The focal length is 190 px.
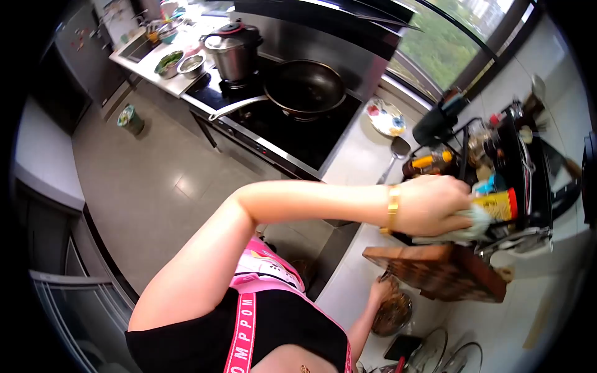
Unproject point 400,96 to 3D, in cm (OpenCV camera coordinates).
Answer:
(48.1, -43.0, 83.2)

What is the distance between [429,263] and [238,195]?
0.38 m

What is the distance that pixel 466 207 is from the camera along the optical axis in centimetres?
16.1

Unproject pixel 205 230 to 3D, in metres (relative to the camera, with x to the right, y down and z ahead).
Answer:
(-0.125, 0.061, 0.207)

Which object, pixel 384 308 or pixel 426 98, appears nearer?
pixel 384 308

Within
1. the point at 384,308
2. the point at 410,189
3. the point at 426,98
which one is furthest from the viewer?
the point at 426,98

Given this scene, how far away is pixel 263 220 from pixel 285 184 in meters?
0.06

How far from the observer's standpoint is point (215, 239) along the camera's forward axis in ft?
0.62

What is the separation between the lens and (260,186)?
0.27 meters

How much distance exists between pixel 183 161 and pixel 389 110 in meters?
1.62

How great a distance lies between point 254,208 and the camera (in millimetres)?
250

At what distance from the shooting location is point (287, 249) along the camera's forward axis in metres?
1.26

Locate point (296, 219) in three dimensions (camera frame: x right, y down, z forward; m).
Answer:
(-0.013, 0.049, 0.240)

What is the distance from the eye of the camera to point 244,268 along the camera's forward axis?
1.325ft

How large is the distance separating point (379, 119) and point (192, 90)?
3.415 ft

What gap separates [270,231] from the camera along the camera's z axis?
4.180 feet

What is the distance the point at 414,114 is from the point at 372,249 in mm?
785

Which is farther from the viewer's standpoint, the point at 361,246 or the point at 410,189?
the point at 361,246

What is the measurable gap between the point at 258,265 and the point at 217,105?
677 mm

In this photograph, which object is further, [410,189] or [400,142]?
[400,142]

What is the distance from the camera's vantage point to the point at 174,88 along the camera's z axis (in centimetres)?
73.8

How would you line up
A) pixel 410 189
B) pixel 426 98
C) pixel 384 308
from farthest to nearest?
pixel 426 98 > pixel 384 308 > pixel 410 189

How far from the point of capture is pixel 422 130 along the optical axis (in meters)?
0.73
